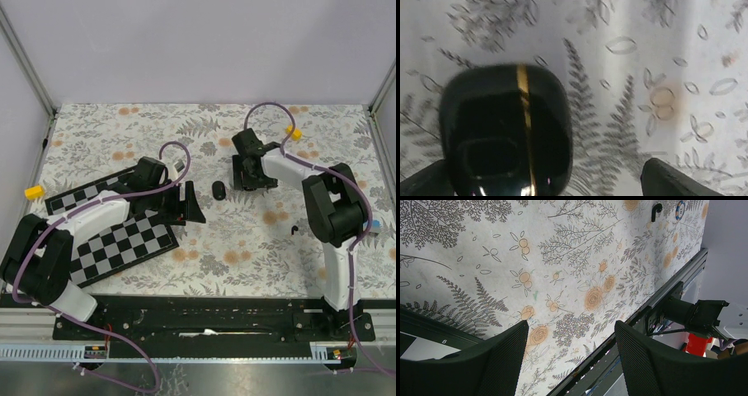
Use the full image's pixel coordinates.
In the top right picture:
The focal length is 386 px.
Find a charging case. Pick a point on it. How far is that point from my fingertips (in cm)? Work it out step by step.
Where the fingertips would meet: at (547, 167), depth ≈ 14.9 cm
Charging case: at (505, 135), depth ≈ 12.8 cm
Forward = object depth − fingertip depth = 12.8 − 14.9 = -2.1 cm
Right of the fingertips ≈ -1.4 cm
Down from the fingertips ≈ -1.3 cm
Total distance = √(forward² + right² + down²) = √((-2.1)² + (-1.4)² + (-1.3)²) = 2.8 cm
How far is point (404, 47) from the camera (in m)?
0.13
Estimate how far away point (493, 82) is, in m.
0.13
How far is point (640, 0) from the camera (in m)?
0.13
